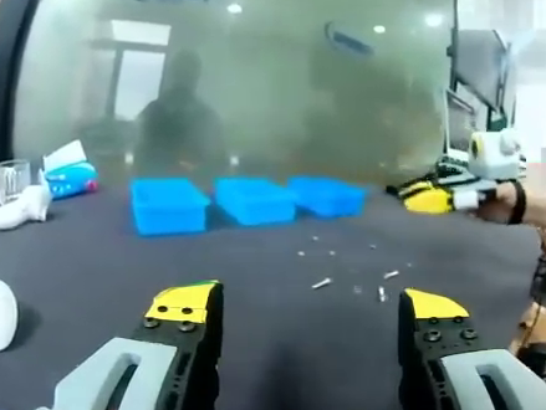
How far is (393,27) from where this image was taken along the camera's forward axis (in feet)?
2.77

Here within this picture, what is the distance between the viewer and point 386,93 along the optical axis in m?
0.93

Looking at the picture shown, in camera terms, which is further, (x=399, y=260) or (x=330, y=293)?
(x=399, y=260)

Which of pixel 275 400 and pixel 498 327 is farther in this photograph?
pixel 498 327

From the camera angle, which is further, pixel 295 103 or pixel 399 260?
pixel 295 103

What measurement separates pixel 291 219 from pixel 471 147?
341mm

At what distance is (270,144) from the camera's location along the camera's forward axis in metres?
0.77

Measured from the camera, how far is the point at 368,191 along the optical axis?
0.83 metres

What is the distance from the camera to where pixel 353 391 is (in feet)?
0.48

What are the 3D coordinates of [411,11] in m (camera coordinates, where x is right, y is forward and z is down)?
(0.617, 0.860, -0.905)

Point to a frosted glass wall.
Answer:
[245, 39]

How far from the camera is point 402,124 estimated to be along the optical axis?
1.02 metres

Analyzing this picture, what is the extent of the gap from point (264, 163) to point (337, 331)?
62.0cm

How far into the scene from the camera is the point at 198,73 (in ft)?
1.99

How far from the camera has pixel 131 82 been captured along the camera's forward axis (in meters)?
0.54

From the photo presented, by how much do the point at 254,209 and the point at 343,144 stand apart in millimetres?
572

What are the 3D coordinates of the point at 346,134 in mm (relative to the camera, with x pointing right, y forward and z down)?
(259, 891, -251)

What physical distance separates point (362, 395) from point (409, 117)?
118.5 cm
